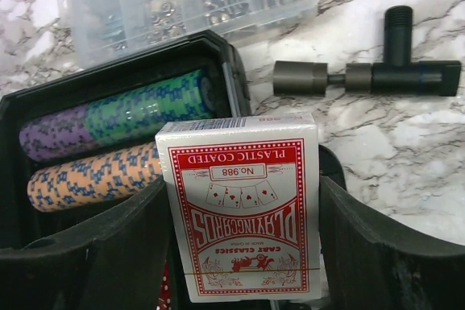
> What gripper opening do I need for the red-backed card deck, in centimetres?
6.2
> Please report the distance between the lens and the red-backed card deck. Answer in centimetres.
12.8
